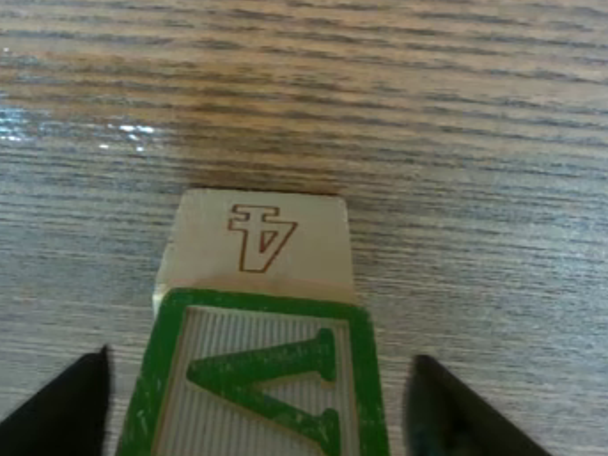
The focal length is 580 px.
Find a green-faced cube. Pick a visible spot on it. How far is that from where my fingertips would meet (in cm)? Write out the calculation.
Where the fingertips would meet: pixel (257, 382), depth ≈ 9.5 cm
Green-faced cube: pixel (254, 417), depth ≈ 6.6 cm
Ahead = object depth - fingertip depth = 6.6 - 9.5 = -2.9 cm
Right of the fingertips ≈ 0.0 cm
Down from the fingertips ≈ -0.7 cm
Distance = √(ahead² + right² + down²) = √((-2.9)² + 0.0² + (-0.7)²) = 3.0 cm
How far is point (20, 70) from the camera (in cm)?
10.1
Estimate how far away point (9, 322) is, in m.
0.135
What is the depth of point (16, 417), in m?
0.070
